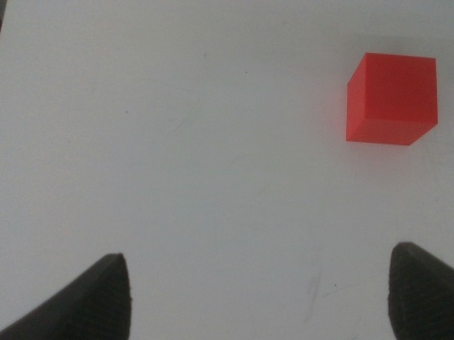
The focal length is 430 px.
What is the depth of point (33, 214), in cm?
32.1
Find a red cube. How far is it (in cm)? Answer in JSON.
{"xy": [392, 107], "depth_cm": 29.1}
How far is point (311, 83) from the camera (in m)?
0.35
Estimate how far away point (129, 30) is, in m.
0.36
